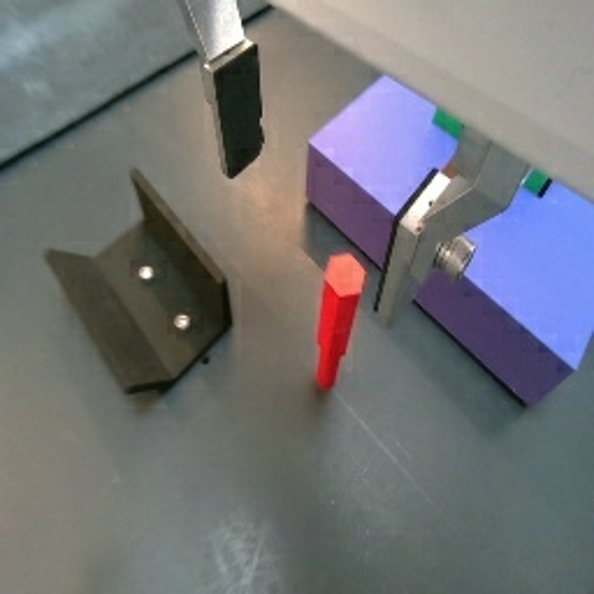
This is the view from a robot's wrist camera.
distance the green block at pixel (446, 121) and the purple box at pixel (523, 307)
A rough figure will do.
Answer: 144 millimeters
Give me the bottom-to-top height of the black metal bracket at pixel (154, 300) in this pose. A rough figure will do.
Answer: 48 millimeters
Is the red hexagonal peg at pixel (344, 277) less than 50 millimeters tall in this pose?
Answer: no
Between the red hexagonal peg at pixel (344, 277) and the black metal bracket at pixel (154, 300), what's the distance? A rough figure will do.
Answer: 173 millimeters
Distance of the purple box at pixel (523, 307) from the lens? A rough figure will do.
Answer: 243 millimeters
